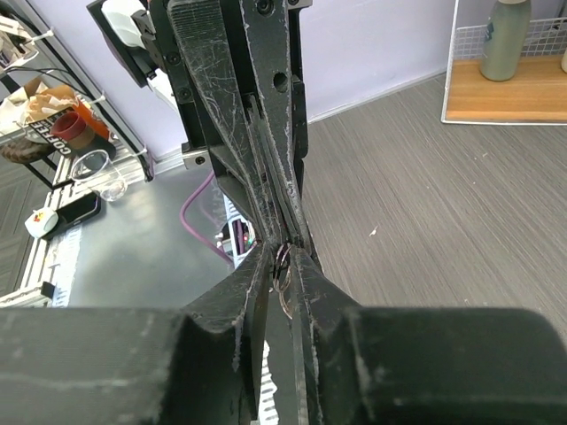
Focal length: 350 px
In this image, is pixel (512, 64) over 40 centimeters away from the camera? yes
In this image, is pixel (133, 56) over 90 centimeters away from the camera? no
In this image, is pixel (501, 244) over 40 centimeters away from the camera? yes
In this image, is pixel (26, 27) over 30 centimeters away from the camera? yes
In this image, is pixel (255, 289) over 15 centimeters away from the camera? no
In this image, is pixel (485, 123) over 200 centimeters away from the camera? no
